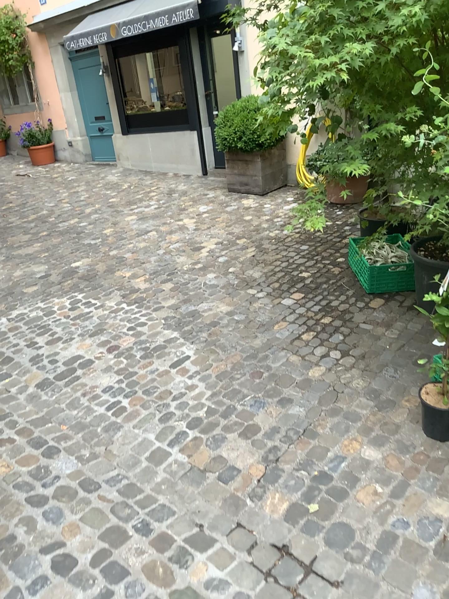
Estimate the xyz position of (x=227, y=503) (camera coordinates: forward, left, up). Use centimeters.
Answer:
(198, -1, -83)

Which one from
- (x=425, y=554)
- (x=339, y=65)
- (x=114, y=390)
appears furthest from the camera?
(x=114, y=390)

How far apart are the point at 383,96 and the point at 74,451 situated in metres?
2.21

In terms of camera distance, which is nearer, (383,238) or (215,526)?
(215,526)

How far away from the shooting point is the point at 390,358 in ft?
9.15

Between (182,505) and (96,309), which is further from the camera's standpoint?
(96,309)

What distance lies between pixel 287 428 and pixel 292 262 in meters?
2.09

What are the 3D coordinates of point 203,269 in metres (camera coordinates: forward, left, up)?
(4.27, 0.17, 0.20)

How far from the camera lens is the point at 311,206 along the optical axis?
7.00 feet

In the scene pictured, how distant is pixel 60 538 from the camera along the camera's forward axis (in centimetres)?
186

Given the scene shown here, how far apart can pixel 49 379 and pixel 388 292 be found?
230 centimetres

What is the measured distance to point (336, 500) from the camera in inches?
76.5

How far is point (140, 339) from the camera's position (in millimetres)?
3248

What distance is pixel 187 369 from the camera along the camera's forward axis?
2.87 metres

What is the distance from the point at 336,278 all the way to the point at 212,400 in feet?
5.58

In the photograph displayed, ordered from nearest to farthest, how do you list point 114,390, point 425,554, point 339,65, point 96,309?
point 425,554 < point 339,65 < point 114,390 < point 96,309

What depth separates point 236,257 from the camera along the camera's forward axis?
445 cm

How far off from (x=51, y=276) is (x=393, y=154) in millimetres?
3124

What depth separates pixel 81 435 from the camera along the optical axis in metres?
2.43

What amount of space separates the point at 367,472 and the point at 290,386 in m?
0.68

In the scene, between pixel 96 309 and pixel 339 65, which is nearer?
pixel 339 65

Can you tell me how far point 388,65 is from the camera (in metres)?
2.16

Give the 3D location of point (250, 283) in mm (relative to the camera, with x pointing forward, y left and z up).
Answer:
(3910, -210, 77)
